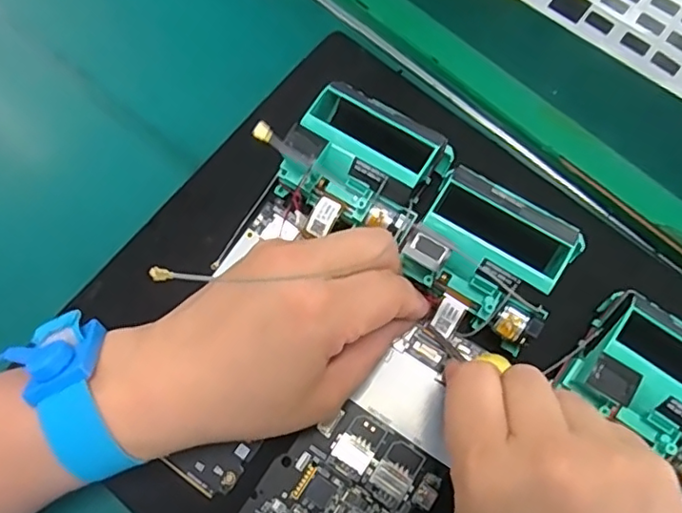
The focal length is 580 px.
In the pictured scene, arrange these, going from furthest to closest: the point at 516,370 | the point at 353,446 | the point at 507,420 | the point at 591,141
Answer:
the point at 591,141 > the point at 353,446 > the point at 516,370 > the point at 507,420

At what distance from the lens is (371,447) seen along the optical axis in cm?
25.8

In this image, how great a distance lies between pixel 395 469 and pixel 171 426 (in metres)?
0.101

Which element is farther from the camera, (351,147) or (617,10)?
(617,10)

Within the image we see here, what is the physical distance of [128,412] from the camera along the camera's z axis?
0.212 m

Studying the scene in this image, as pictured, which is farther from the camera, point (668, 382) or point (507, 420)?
point (668, 382)

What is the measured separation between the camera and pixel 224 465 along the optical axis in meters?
0.263

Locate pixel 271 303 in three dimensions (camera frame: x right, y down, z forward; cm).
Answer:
(-2.5, 1.7, 20.7)

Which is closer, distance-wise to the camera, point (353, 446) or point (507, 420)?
point (507, 420)

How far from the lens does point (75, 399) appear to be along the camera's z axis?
21.1 centimetres

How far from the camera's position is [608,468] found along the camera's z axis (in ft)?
0.589

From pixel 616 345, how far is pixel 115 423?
0.652 feet

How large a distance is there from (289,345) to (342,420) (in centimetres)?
7.6

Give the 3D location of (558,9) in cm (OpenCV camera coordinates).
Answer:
(11.5, -13.0, 30.4)

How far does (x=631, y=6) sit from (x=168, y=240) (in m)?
0.270

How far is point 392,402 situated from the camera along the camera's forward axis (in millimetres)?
264

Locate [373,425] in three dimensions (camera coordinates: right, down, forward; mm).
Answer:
(15, 77, 262)

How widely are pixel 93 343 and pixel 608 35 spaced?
28.8 centimetres

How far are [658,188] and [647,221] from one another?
0.057 ft

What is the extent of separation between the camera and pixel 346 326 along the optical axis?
211 millimetres

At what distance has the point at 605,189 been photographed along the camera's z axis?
0.283m

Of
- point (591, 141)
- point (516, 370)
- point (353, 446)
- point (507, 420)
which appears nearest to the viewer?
point (507, 420)

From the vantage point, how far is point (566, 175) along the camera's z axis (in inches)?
11.48
